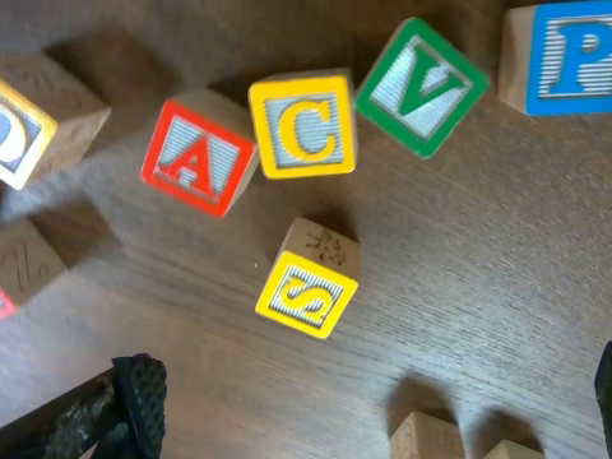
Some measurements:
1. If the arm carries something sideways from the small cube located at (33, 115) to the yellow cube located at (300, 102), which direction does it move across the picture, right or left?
right
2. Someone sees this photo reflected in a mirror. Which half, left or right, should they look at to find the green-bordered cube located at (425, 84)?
left
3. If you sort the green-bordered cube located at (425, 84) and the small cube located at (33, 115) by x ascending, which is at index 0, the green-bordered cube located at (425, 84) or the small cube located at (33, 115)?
the small cube
